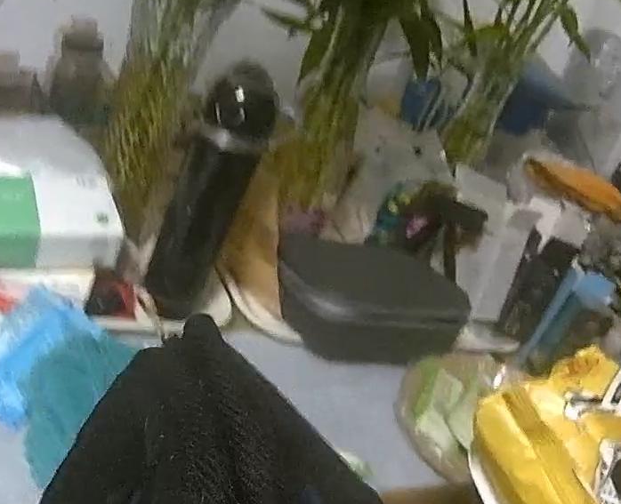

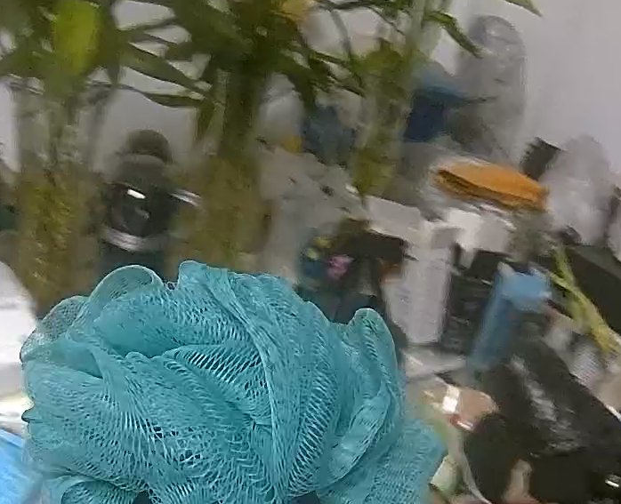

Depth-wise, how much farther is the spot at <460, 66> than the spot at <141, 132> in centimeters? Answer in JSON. {"answer_cm": 40.9}
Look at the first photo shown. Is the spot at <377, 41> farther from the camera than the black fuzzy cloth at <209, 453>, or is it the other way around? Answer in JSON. {"answer": "spot at <377, 41>"}
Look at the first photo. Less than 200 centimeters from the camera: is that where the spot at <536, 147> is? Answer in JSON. {"answer": true}
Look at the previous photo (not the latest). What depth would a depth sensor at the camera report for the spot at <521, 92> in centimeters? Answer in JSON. {"answer_cm": 131.2}
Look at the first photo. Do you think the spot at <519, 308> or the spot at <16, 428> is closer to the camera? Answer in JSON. {"answer": "spot at <16, 428>"}
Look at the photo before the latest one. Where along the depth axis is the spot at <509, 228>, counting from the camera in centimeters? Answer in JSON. {"answer_cm": 80.9}
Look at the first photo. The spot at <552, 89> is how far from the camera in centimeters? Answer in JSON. {"answer_cm": 134.6}
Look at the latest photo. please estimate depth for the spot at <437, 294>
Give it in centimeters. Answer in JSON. {"answer_cm": 85.4}
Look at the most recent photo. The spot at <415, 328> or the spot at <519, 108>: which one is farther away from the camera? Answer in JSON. {"answer": "spot at <519, 108>"}
